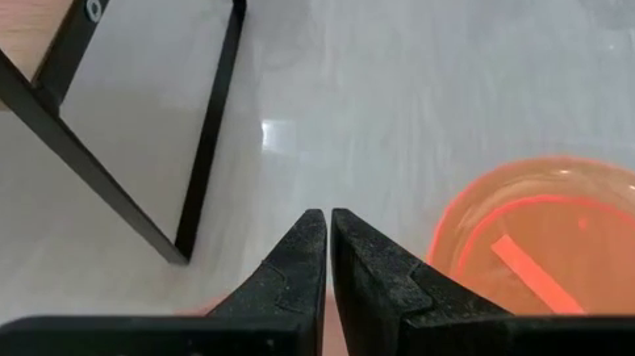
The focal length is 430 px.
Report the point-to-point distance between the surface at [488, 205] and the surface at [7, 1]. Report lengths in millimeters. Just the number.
239

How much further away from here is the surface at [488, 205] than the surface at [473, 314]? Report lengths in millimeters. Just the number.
191

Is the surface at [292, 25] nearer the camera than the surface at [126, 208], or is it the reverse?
surface at [126, 208]

